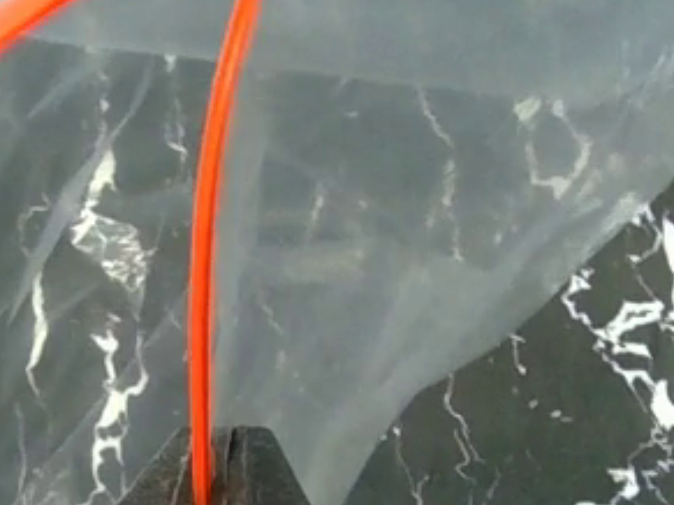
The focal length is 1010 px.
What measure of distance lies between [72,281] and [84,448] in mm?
69

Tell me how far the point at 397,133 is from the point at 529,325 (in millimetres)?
81

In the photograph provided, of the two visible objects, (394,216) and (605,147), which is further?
(394,216)

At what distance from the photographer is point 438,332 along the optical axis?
0.34m

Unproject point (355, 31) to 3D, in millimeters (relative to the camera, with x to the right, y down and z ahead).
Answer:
(6, -77, 363)

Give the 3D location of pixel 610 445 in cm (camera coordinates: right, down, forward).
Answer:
(8.3, 6.0, 31.0)

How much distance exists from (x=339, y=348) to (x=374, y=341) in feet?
0.04

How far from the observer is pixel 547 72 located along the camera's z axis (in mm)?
331

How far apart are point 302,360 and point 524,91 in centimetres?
11.8

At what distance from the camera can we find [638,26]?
12.60 inches

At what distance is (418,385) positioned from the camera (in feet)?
1.12

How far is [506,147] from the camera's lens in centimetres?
33.5

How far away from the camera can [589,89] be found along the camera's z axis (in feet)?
1.06

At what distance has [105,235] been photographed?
40.6 cm

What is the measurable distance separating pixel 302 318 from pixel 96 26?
6.28 inches

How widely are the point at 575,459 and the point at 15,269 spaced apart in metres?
0.24

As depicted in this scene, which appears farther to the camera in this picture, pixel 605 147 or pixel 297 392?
pixel 297 392

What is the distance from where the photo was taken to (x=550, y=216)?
0.33 m

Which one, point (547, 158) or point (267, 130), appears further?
point (267, 130)

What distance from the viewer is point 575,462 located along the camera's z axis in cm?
31.4

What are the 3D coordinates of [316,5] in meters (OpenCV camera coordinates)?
(-0.008, -0.088, 0.371)
